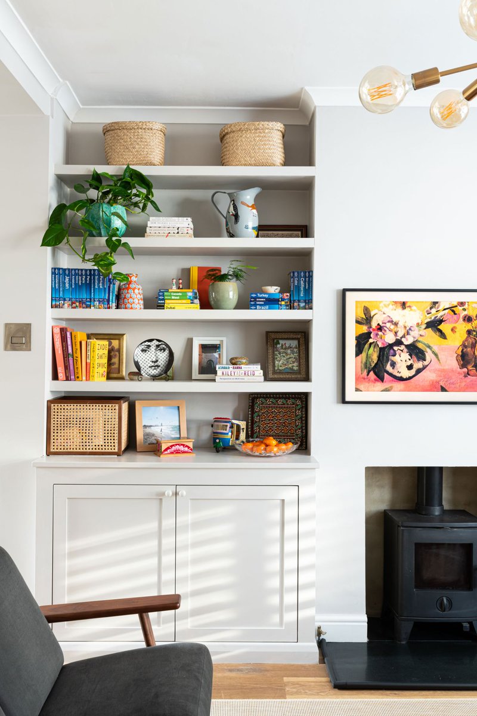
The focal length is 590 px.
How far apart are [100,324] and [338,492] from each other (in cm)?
152

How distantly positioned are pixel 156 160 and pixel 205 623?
2.22 metres

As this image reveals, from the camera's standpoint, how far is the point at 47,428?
2.86 metres

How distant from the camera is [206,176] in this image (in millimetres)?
2920

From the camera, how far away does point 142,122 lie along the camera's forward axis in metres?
2.88

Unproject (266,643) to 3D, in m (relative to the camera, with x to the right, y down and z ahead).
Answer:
(0.13, 1.31, 2.72)

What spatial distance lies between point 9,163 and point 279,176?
1.30 metres

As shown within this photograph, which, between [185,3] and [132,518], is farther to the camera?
[132,518]

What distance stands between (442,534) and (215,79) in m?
2.43

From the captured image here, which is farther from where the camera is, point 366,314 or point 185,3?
point 366,314

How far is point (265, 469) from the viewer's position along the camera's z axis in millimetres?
2750

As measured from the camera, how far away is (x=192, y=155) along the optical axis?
3.18 m

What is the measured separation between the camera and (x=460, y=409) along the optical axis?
9.71 feet

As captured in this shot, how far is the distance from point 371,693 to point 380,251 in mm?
2007

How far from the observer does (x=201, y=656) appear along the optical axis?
1.89 metres

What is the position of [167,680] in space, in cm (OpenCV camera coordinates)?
(-21, 94, 173)

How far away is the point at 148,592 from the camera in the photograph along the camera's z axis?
8.97 ft

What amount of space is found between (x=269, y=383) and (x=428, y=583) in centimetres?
128

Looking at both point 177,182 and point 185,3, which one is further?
point 177,182

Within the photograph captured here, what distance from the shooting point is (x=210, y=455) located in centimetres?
294

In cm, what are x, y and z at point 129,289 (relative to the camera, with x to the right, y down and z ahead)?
(-54, -34, 296)
